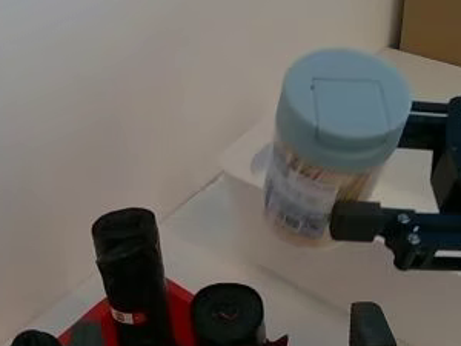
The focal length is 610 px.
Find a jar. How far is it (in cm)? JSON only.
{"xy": [344, 102], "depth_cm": 23.1}
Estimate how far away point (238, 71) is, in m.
0.698
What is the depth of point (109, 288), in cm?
43.7
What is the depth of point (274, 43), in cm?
73.5
